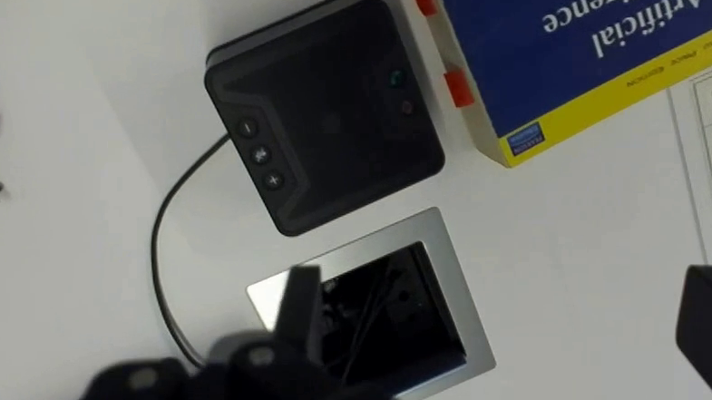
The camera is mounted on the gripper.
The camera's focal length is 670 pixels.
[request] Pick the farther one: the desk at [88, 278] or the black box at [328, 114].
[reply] the desk
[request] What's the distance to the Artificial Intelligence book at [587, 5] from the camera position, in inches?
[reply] 17.4 in
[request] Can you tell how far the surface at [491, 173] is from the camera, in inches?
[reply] 20.5 in
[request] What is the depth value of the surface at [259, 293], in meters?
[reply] 0.520 m
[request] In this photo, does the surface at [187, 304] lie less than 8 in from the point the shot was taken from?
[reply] no
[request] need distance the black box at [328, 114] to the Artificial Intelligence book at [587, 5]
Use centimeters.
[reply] 18.9 cm
